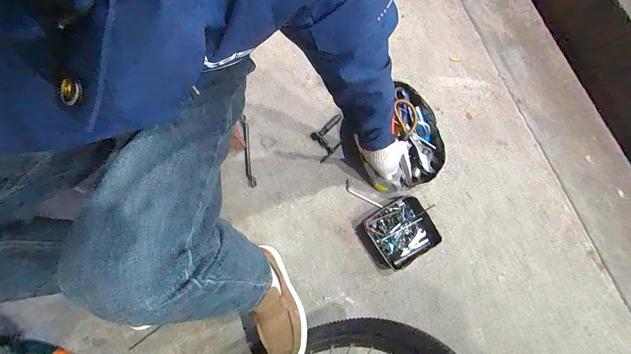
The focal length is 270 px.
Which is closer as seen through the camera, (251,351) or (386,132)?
(386,132)

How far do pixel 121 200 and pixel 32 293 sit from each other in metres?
0.384

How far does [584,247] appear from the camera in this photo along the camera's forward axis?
2.360 feet

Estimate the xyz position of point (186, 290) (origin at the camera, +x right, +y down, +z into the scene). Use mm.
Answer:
(-129, 114, 273)

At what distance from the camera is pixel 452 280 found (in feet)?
2.376

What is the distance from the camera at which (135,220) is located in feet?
0.825

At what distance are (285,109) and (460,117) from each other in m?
0.538

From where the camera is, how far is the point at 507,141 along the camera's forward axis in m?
0.805

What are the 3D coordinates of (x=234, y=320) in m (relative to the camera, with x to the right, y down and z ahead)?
(-0.216, 0.383, 0.725)

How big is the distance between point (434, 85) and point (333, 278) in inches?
26.07

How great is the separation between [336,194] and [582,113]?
747mm

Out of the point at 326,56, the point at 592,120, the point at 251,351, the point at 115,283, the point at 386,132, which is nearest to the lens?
the point at 115,283

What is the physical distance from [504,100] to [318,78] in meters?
0.579

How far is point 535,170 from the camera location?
0.784m

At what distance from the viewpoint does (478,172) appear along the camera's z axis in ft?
2.582

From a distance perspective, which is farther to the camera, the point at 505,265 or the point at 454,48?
the point at 454,48

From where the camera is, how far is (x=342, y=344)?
0.598 metres

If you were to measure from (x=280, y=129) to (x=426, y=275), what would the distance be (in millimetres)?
583

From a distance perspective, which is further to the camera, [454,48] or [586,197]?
[454,48]

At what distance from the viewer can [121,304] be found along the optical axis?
23.9 cm

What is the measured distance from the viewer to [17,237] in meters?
0.393

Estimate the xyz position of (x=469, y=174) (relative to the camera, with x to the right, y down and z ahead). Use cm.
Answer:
(44.6, -0.8, 79.0)

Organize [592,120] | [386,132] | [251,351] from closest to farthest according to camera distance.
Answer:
[386,132], [251,351], [592,120]
